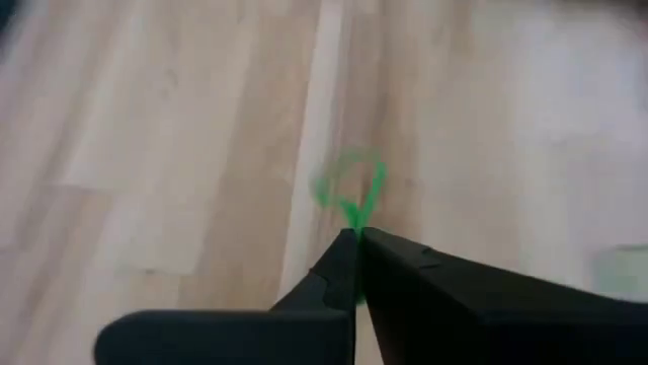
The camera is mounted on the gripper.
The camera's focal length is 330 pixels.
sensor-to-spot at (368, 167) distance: 22 cm
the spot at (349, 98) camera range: 23 cm
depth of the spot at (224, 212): 19 cm
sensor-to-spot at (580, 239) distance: 24 cm
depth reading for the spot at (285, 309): 6 cm
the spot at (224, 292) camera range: 18 cm
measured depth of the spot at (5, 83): 19 cm
